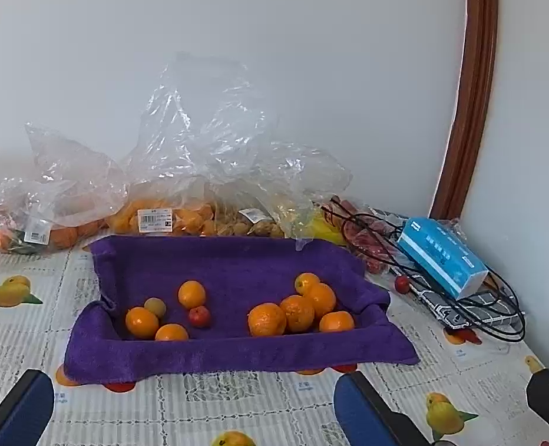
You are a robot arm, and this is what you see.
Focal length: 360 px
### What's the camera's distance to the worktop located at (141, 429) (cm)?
Maybe 25.6 cm.

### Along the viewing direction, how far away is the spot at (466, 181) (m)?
0.769 m or so.

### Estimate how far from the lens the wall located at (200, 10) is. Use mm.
It's about 529 mm away.

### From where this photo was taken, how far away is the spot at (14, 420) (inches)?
The depth is 2.4 in.

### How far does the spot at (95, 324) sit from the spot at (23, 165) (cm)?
Close to 41.5 cm.

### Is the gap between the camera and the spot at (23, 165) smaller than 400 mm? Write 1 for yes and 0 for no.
0

